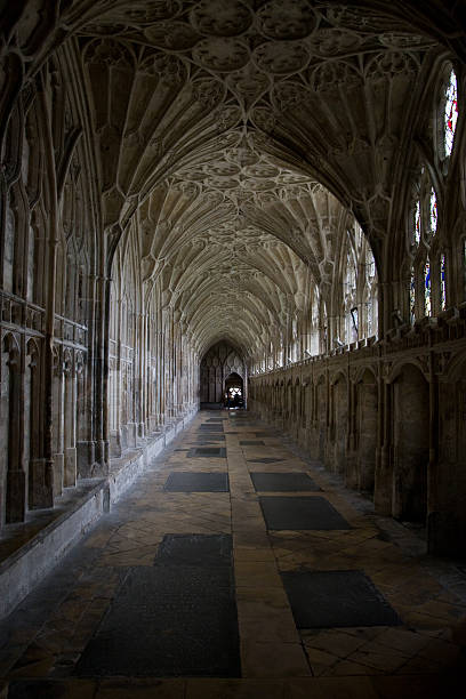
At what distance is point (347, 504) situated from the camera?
403 inches

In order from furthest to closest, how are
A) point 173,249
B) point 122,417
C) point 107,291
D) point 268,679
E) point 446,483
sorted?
1. point 173,249
2. point 122,417
3. point 107,291
4. point 446,483
5. point 268,679

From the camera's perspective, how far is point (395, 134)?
1002cm

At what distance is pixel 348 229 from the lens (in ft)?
48.7

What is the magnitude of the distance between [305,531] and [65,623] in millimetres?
4251

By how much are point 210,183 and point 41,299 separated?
370 inches

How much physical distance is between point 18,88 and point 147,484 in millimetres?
8692

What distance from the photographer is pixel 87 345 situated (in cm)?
1045

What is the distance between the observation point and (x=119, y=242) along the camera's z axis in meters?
11.4

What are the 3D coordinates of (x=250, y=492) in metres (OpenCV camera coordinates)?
(0.38, 3.05, 11.18)

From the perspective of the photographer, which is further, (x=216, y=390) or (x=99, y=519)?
(x=216, y=390)

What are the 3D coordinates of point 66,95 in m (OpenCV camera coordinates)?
(-2.80, -4.29, 8.86)

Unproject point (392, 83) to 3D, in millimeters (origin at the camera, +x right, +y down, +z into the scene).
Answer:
(2843, -4739, 9375)

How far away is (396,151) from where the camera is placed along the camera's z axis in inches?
400

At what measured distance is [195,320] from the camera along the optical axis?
37.7 meters

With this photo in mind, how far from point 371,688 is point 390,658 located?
0.52 metres

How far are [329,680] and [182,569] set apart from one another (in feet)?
9.20

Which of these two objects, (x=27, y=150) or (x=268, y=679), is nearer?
(x=268, y=679)

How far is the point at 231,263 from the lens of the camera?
26.0 m

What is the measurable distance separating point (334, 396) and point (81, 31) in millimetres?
10336

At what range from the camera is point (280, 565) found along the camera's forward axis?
6.66 m

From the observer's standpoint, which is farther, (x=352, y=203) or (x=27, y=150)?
(x=352, y=203)

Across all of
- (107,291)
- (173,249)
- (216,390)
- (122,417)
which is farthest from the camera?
(216,390)
